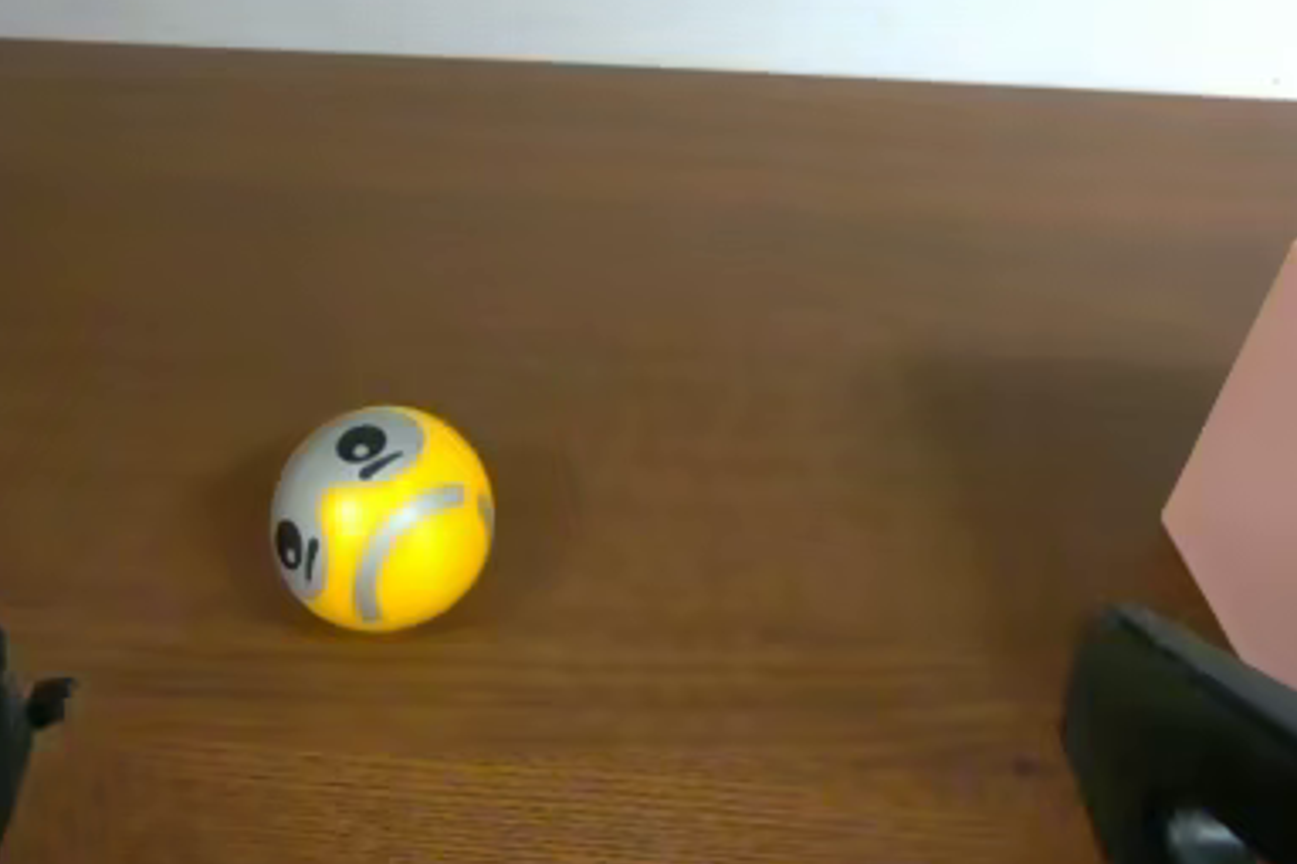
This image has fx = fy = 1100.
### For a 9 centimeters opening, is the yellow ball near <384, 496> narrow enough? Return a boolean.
true

